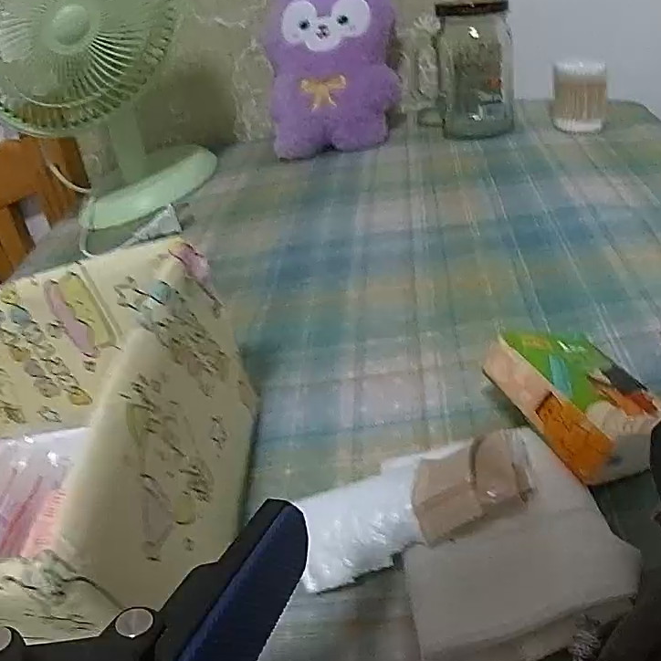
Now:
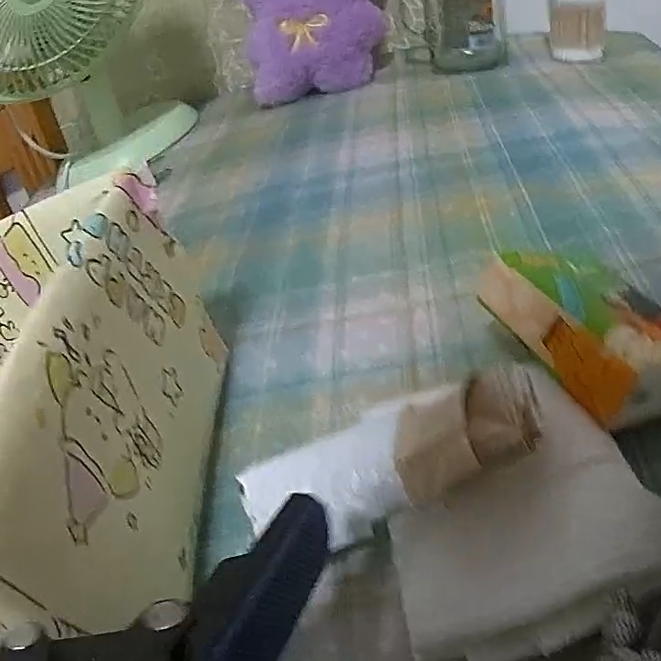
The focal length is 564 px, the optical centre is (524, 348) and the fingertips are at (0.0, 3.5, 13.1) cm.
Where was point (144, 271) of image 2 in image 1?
[198, 332]
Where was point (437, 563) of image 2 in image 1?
[444, 590]
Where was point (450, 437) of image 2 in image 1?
[459, 490]
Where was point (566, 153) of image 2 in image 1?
[564, 231]
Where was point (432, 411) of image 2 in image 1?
[443, 466]
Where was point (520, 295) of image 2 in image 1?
[518, 370]
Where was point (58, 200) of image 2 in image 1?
[116, 259]
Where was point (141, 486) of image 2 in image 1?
[196, 515]
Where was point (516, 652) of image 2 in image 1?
out of view
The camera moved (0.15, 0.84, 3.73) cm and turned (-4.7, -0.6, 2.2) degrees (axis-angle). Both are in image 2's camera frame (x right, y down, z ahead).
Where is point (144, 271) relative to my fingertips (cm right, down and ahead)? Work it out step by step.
Same point in image 1: (198, 332)
Lens distortion: too large to triangulate
Depth ≈ 15.5 cm
Right of the camera ≈ -12.6 cm
Down from the camera ≈ -2.5 cm
From the fingertips = (right, down, depth) - fingertips = (-12.6, -2.5, 15.5) - (0.0, 3.5, 13.1) = (-12.6, -6.0, 2.4) cm
If I closed now, would that point be between the fingertips? no
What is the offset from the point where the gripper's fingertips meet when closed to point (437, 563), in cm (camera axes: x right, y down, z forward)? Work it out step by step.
Same point in image 1: (444, 590)
Lens distortion: too large to triangulate
Depth ≈ 13.8 cm
Right of the camera ≈ -2.3 cm
Down from the camera ≈ 5.6 cm
From the fingertips = (right, down, depth) - fingertips = (-2.3, 5.6, 13.8) - (0.0, 3.5, 13.1) = (-2.3, 2.1, 0.7) cm
If I closed now, would that point be between the fingertips? no
